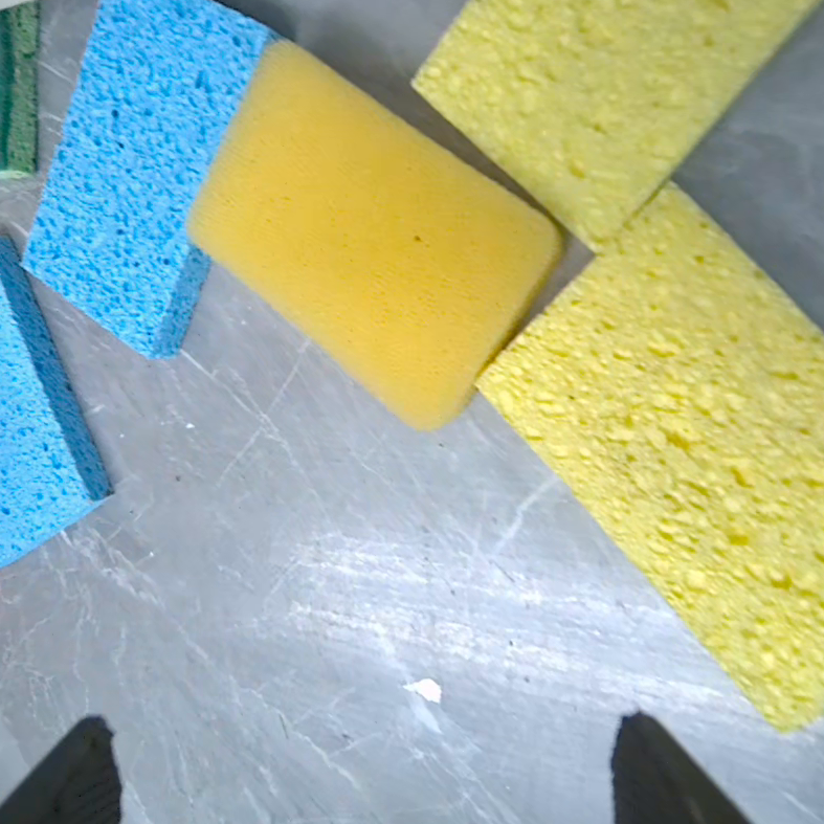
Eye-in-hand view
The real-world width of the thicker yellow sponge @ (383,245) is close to 6.8 cm.
